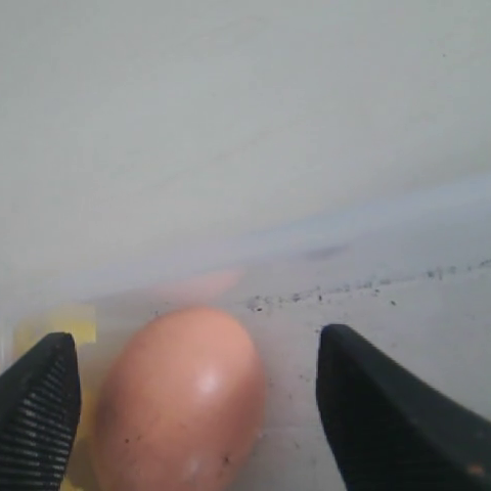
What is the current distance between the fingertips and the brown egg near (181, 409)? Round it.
The distance separating the brown egg near (181, 409) from the fingertips is 1 cm.

